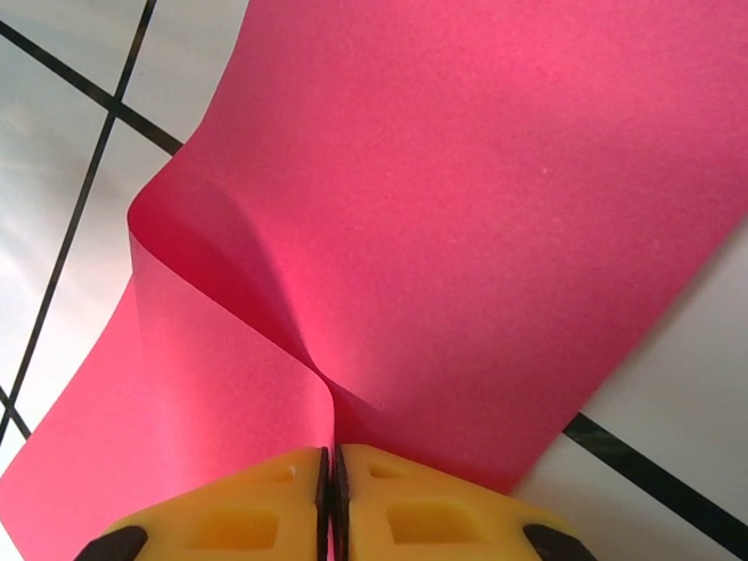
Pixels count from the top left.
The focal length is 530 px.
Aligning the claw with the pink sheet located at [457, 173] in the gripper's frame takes 20 mm to the right and 50 mm up.
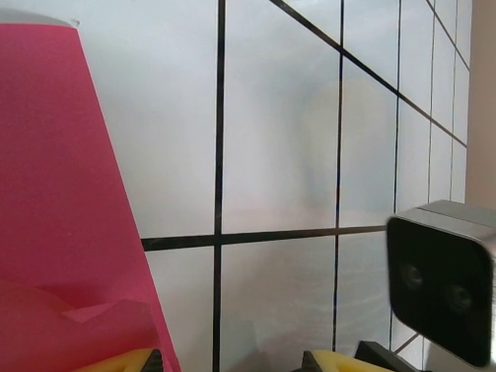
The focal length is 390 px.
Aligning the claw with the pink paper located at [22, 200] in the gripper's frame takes 48 mm to the left and 38 mm up.
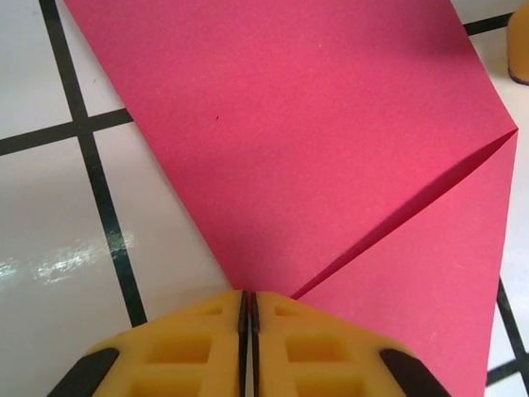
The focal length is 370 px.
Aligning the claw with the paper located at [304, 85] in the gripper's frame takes 15 mm to the right and 47 mm up.
